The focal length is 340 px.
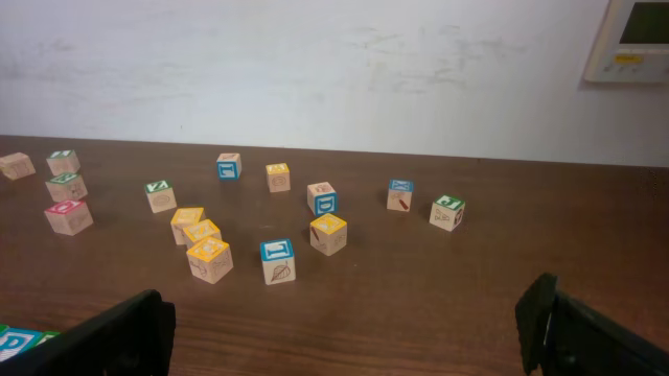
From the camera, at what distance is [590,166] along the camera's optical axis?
0.57m

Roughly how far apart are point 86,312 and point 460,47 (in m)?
0.58

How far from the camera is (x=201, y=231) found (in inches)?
14.15

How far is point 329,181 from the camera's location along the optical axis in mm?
523

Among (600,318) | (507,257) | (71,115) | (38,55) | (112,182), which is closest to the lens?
(600,318)

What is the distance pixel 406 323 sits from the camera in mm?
295

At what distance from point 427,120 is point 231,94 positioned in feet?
1.14

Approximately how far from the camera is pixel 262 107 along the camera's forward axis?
607mm

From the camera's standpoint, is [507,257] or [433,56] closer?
[507,257]

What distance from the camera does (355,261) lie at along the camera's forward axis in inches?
14.33

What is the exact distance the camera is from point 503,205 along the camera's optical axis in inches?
18.31

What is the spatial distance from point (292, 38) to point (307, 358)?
468 millimetres

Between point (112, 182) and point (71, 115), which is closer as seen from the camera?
point (112, 182)

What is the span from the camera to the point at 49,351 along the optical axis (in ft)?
0.19

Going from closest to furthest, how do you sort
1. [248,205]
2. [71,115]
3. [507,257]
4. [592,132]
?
[507,257] → [248,205] → [592,132] → [71,115]

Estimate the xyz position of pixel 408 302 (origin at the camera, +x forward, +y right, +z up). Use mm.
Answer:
(315, 71, -108)

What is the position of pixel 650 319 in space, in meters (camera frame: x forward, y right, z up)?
(0.300, 0.284, -0.118)

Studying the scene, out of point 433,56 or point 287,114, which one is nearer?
point 433,56

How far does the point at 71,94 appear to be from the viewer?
0.64 meters

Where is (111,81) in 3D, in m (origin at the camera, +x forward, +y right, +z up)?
(0.615, -0.403, 0.192)

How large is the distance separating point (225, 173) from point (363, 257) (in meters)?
0.27

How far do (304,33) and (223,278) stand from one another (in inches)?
15.56

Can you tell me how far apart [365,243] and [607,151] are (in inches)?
19.24
